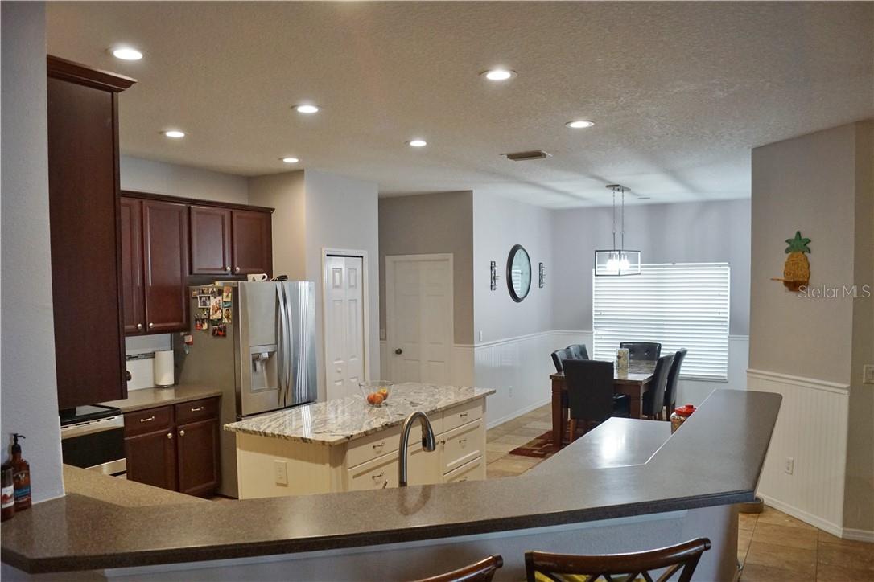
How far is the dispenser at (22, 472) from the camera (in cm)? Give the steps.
Opposite edges: (18, 433), (24, 509)
Physical size: about 23.8 cm
Size in the image = sqrt((24 - 18)^2 + (509 - 433)^2) = 76 px
Focal length: about 660 px
Depth = focal length * physical size / size in the image = 660 * 23.8 / 76 = 206.7 cm
